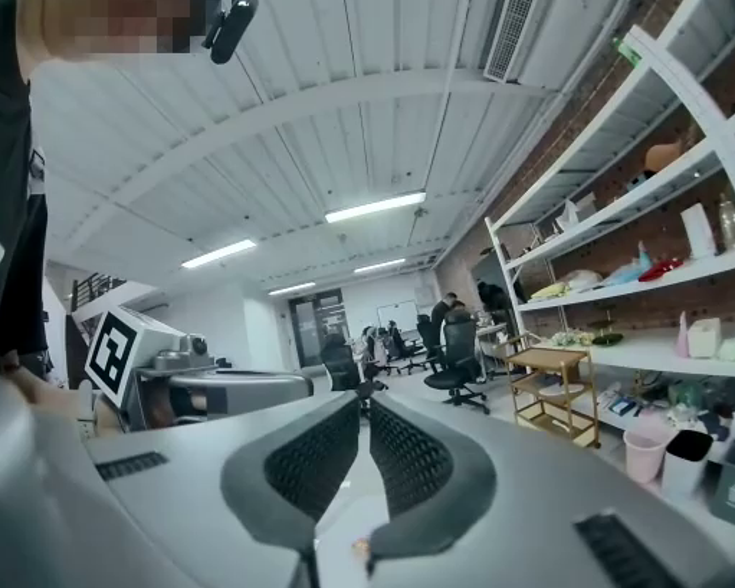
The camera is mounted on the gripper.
### Give me the depth of the spot at pixel (479, 183). Use m.
2.85 metres

### what is distance between the spot at pixel (479, 183) and the spot at pixel (456, 168)
Use m.
0.66 metres

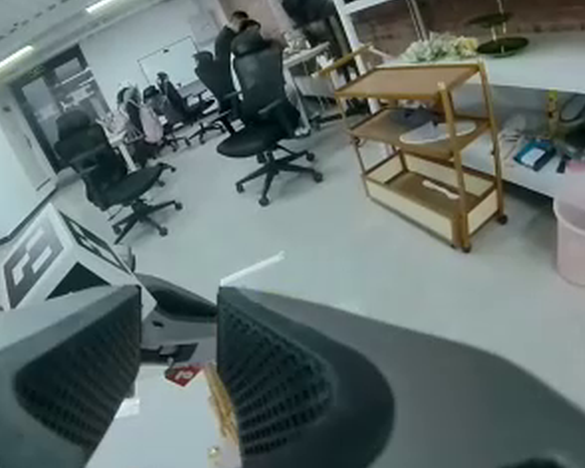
### Give me the depth of the spot at pixel (255, 166). Use m.
2.70 metres

### what is distance between the spot at pixel (249, 136) and the spot at pixel (52, 196)
Use m.
4.41 metres

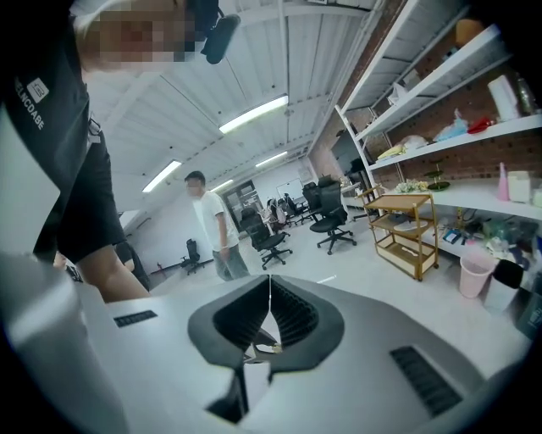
### Give me the depth of the spot at pixel (344, 182). Use m.
2.78 metres

### what is distance between the spot at pixel (185, 280) and the spot at pixel (344, 182)
Use m.
4.96 metres

